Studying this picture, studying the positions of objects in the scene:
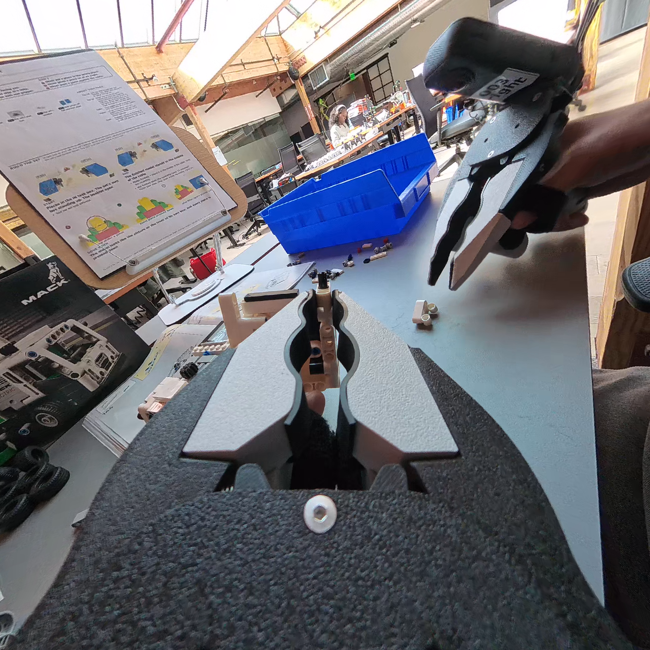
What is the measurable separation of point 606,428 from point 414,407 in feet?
1.04

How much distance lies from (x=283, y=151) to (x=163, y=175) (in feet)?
17.20

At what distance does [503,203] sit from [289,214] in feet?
1.28

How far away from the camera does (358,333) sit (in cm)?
10.4

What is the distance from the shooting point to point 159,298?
366.3cm

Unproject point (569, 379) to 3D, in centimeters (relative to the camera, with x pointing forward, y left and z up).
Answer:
(16.3, -14.6, -3.2)

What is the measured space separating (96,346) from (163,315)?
8.80 inches

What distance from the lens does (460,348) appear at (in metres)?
0.21

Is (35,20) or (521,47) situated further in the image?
(35,20)

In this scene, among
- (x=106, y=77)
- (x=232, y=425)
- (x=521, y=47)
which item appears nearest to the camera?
(x=232, y=425)

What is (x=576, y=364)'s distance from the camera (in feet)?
0.55

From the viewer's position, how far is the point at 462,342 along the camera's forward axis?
0.22 m

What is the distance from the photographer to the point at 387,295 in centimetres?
31.5

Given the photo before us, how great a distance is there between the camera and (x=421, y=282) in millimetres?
306

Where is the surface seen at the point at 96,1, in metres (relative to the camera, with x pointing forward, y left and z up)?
(4.405, 3.683, 5.219)

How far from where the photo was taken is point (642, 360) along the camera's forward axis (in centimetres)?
72.2

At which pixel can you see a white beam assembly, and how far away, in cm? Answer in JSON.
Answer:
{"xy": [325, 337], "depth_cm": 14.1}

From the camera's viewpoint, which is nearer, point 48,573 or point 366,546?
point 366,546
